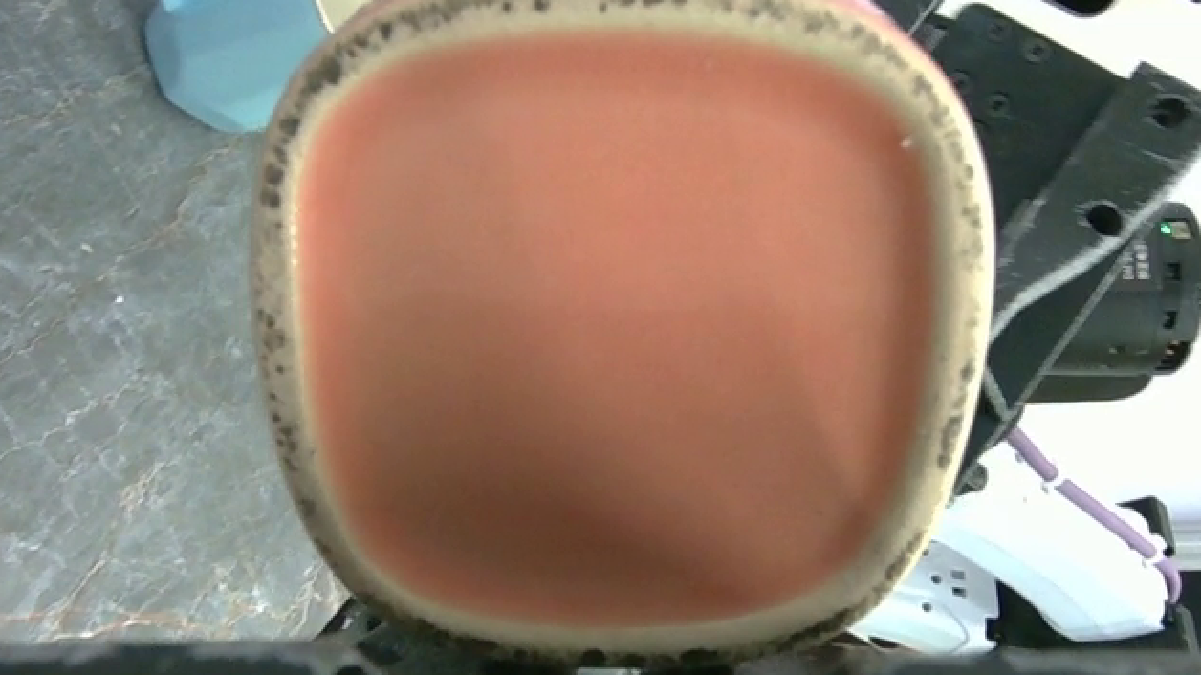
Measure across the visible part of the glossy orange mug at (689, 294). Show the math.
True size ≈ 5.9 cm
Edges: (255, 294), (989, 294)
Size in pixels = 989 - 255 = 734 px
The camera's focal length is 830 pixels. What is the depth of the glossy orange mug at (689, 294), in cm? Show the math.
Distance = focal length × true size / size in pixels = 830 × 5.9 / 734 = 6.7 cm
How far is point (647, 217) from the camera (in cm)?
6.4
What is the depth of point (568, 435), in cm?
6.9
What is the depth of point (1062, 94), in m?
0.183
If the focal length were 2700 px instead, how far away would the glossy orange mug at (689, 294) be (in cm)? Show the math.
Distance = focal length × true size / size in pixels = 2700 × 5.9 / 734 = 21.7 cm
